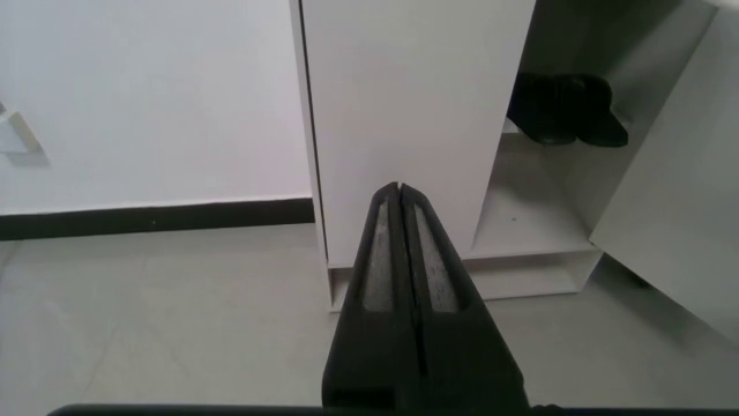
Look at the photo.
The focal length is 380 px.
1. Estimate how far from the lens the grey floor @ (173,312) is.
0.699 metres
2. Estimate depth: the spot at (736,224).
0.449 metres
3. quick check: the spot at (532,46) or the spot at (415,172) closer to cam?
The spot at (415,172)
